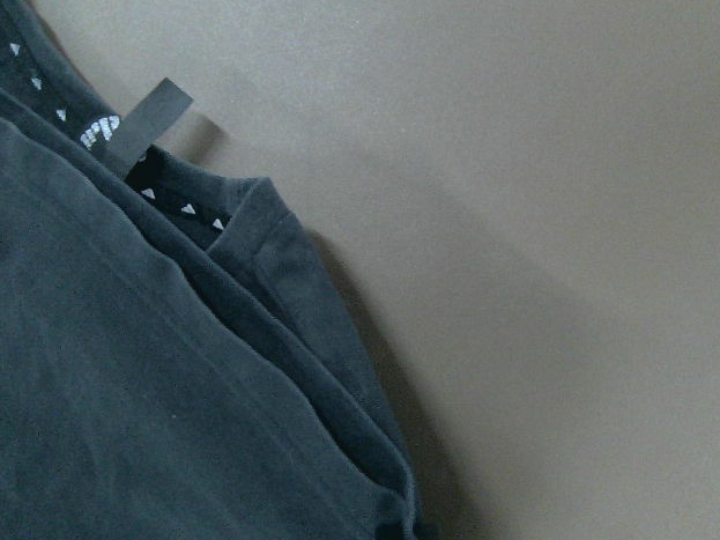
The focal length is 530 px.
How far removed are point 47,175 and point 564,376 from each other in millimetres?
229

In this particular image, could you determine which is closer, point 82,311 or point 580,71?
point 580,71

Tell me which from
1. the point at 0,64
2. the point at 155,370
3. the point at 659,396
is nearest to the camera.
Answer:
the point at 659,396

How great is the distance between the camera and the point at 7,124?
23.2 centimetres

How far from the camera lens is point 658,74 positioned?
0.197 m

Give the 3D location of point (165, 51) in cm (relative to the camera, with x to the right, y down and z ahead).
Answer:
(-8.4, -9.5, 23.2)

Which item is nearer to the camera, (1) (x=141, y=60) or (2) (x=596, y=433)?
(2) (x=596, y=433)

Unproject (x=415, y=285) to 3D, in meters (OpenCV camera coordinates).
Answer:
(0.022, 0.006, 0.212)

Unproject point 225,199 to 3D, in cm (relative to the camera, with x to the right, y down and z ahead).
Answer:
(-5.5, -2.9, 22.1)

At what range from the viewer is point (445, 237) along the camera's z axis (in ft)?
0.689

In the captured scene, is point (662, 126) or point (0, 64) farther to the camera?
point (0, 64)

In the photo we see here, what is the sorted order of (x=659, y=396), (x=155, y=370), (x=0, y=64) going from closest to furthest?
1. (x=659, y=396)
2. (x=155, y=370)
3. (x=0, y=64)

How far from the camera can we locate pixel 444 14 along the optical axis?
21.1cm

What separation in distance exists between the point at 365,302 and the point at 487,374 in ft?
0.180

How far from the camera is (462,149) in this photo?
209mm

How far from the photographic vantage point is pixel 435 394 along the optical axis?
0.689ft

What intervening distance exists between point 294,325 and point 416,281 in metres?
0.051

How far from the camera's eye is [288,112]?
222mm

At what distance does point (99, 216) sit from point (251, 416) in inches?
4.19

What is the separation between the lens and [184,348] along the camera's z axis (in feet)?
0.712

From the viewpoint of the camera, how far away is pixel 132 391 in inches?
8.71

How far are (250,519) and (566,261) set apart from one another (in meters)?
0.155

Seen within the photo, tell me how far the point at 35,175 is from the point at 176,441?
13.1cm
